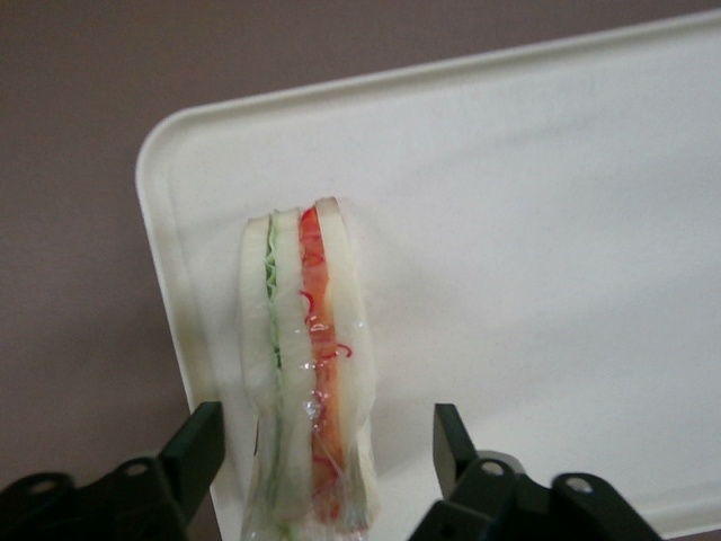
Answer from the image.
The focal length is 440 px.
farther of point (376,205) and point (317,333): point (376,205)
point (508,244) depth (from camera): 22.8 cm
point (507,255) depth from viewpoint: 22.8 cm
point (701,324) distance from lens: 23.6 cm
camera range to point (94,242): 22.3 cm
